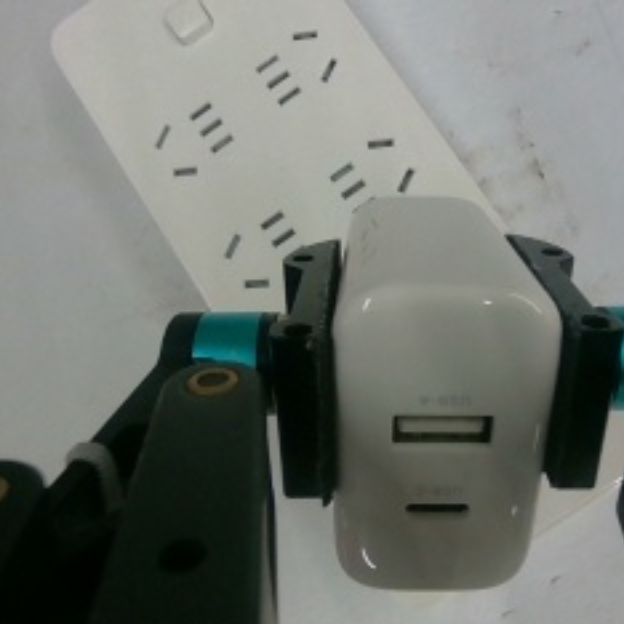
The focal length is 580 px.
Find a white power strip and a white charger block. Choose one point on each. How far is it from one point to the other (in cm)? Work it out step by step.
White power strip: at (265, 124), depth: about 17.6 cm
White charger block: at (449, 318), depth: about 8.0 cm
Offset in the image plane: about 7.4 cm
Depth offset = 17.6 - 8.0 = 9.6 cm
Straight-line distance = sqrt(offset in the image plane^2 + depth offset^2) = sqrt(7.4^2 + 9.6^2) = 12.1 cm
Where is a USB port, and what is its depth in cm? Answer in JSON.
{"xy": [412, 428], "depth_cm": 8.6}
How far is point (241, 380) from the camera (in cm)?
7.7
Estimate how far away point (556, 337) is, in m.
0.082
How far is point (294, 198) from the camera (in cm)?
17.3
